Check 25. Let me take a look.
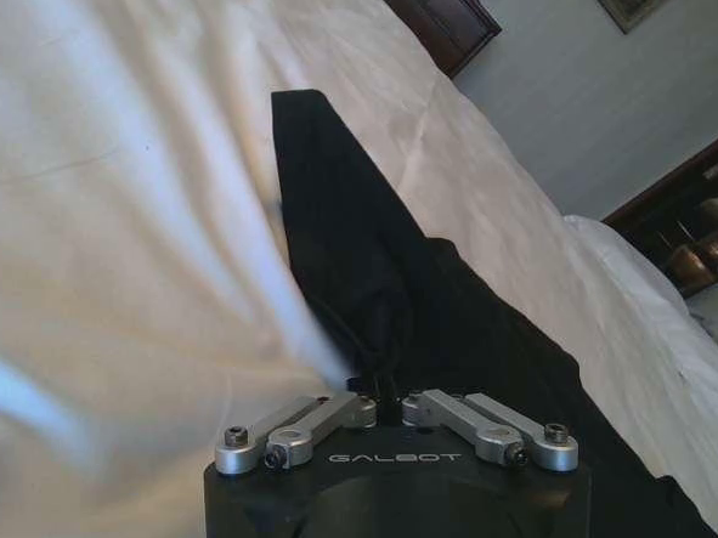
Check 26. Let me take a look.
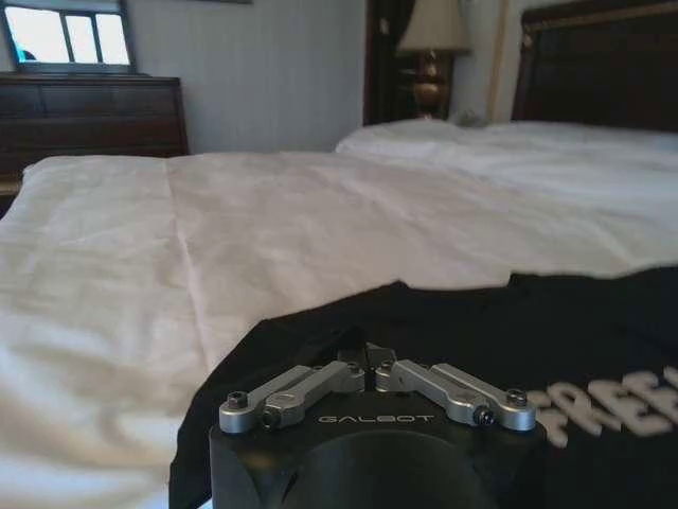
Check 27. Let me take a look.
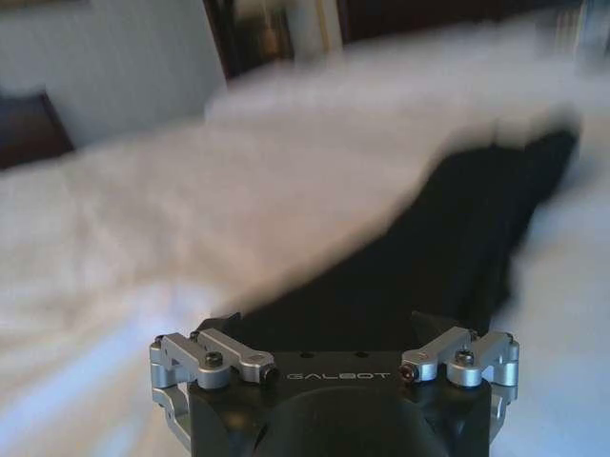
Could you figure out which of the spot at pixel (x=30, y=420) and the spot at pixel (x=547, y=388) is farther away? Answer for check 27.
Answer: The spot at pixel (x=30, y=420)
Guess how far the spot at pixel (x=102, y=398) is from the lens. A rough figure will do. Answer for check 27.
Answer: Around 0.3 metres
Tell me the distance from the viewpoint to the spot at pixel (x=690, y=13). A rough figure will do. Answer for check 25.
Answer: Around 2.8 metres
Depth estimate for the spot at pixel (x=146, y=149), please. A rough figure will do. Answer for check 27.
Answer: Around 1.2 metres
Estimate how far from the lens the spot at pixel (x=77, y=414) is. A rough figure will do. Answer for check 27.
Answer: Around 0.3 metres
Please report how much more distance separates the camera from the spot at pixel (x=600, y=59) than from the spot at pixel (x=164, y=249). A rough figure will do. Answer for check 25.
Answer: Around 2.9 metres
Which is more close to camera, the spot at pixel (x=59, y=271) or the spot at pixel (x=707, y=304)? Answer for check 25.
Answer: The spot at pixel (x=59, y=271)
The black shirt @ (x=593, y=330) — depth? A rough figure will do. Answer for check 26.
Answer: Around 0.4 metres
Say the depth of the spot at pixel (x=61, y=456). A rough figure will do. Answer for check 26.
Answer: Around 0.3 metres
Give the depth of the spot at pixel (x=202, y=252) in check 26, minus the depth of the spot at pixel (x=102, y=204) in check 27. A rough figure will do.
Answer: -0.2 metres
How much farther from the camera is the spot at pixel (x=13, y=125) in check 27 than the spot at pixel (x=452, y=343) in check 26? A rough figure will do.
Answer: 2.0 metres
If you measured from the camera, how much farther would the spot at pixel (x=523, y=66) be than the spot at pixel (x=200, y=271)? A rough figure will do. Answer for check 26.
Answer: Around 1.6 metres
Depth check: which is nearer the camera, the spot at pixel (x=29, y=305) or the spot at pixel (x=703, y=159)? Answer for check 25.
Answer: The spot at pixel (x=29, y=305)
